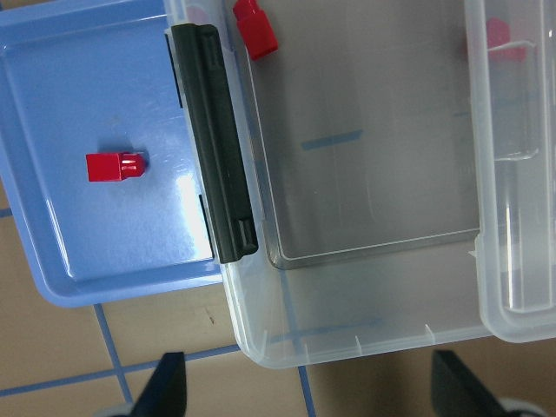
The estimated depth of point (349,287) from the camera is 50.9 cm.
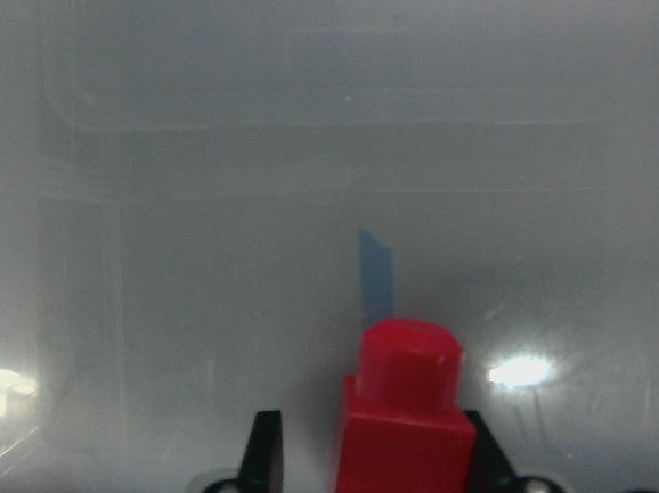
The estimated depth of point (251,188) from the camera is 15.9 cm.
